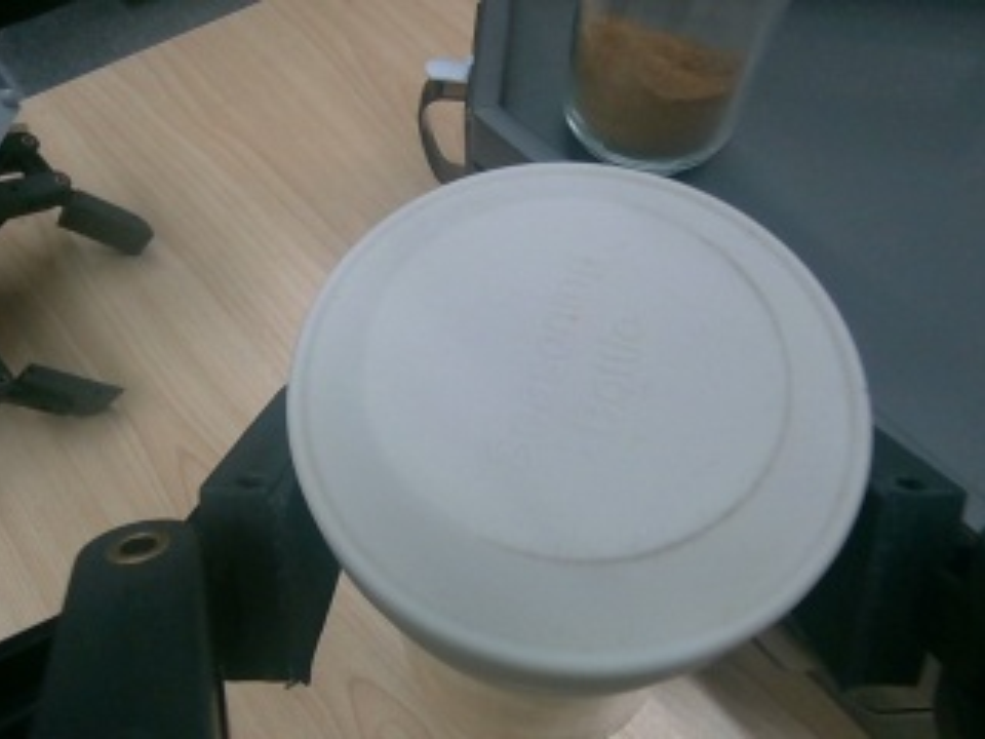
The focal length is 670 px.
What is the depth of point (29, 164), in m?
0.309
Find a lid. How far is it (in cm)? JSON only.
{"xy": [580, 407], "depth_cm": 7.2}
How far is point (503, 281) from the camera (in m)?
0.081
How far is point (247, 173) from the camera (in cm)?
38.4
